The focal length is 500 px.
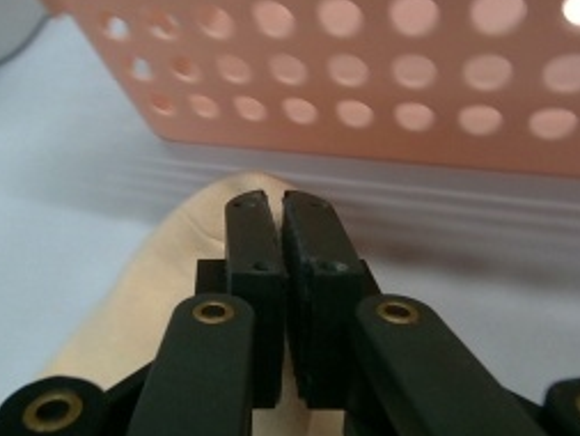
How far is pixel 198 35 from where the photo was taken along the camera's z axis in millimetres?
121

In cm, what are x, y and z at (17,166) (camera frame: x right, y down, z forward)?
(-10.6, -2.0, 18.3)

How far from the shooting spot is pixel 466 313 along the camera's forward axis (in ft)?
0.407

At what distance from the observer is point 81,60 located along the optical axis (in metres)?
0.211

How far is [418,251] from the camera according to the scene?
5.29 inches

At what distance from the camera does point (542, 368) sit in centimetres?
11.5

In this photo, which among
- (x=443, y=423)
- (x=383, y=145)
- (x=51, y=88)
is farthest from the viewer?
(x=51, y=88)

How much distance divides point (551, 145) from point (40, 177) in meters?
0.164

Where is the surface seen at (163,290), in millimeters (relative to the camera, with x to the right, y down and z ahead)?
(-30, 17, 117)

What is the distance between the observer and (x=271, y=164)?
159mm

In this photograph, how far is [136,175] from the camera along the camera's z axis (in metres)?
0.168

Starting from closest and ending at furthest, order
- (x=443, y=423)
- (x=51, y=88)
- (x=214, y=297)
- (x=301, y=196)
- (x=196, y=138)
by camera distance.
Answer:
(x=443, y=423), (x=214, y=297), (x=301, y=196), (x=196, y=138), (x=51, y=88)

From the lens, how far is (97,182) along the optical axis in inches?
6.70

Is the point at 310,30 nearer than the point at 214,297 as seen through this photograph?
No

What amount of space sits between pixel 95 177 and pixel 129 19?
68 millimetres

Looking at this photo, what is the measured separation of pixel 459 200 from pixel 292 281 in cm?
6.9

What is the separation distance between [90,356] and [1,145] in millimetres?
122

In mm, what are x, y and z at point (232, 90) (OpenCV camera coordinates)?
(-16, -36, 137)

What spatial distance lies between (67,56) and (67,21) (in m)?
0.028

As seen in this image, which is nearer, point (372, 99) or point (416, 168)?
point (372, 99)

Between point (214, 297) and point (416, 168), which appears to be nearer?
point (214, 297)

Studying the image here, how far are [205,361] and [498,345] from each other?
0.082m

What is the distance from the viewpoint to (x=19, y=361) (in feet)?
0.453
